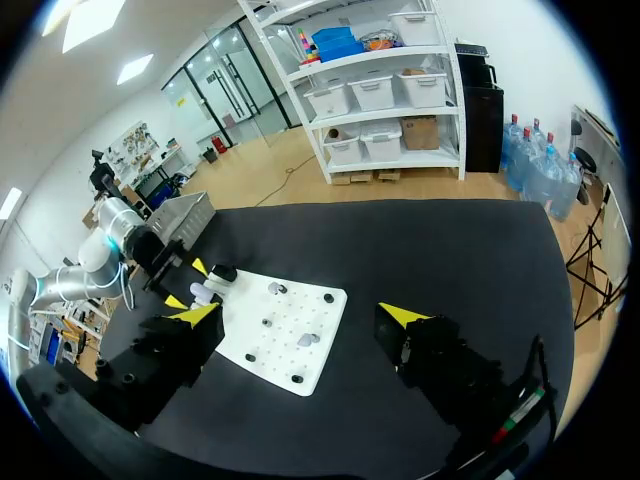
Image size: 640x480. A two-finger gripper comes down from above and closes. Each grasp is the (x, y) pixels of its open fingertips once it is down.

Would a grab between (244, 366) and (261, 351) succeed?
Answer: Yes

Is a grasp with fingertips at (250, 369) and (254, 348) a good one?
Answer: Yes

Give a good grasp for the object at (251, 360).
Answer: [[249, 368], [254, 348]]

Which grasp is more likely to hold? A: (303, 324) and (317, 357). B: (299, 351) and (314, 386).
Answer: A

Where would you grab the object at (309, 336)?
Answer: [[297, 334], [319, 346]]

